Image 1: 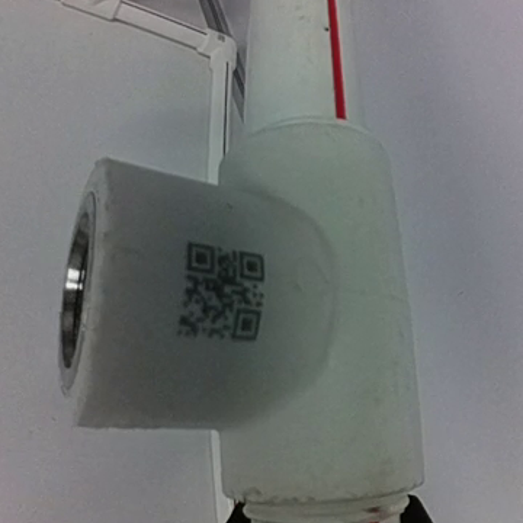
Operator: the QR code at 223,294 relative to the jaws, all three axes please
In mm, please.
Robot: About 16 millimetres to the left, 56 millimetres up and 6 millimetres back.
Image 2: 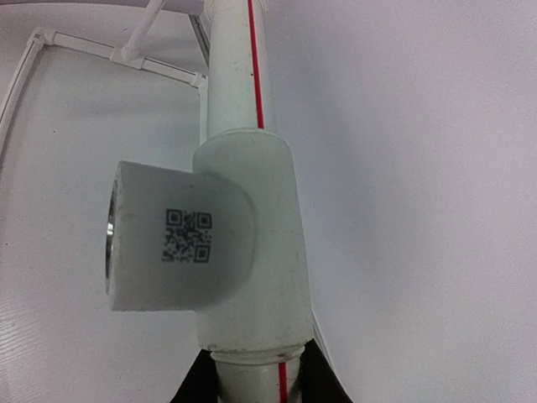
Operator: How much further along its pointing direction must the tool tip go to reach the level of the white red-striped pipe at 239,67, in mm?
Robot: 47 millimetres.
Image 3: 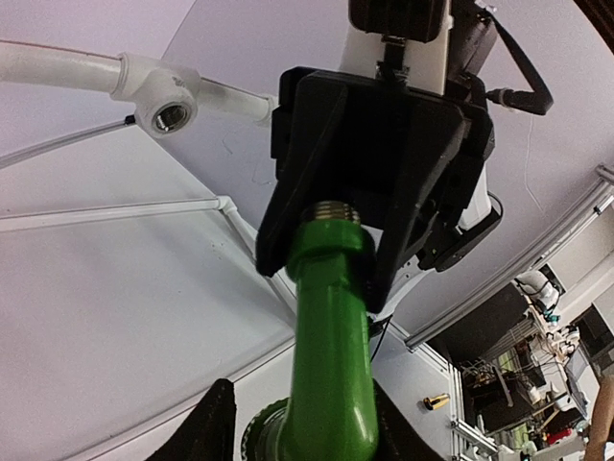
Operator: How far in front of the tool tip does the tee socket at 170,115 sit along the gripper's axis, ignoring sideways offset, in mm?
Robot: About 141 millimetres.
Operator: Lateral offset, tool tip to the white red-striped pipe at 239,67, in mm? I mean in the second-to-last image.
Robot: Approximately 10 millimetres to the left.
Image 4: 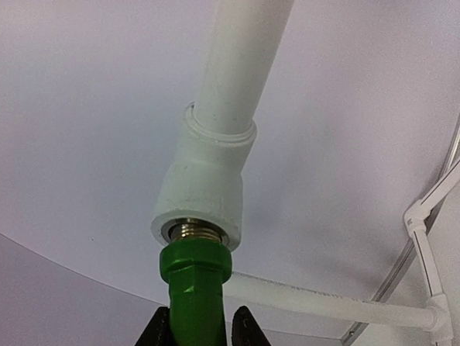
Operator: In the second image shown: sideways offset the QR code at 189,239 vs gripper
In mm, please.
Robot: 17 millimetres to the left or so.
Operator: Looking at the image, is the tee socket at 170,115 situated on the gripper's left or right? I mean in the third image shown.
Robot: Left, that's it.
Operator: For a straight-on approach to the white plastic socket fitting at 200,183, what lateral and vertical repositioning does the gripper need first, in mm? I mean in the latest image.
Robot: Move 2 millimetres to the left and 43 millimetres up.
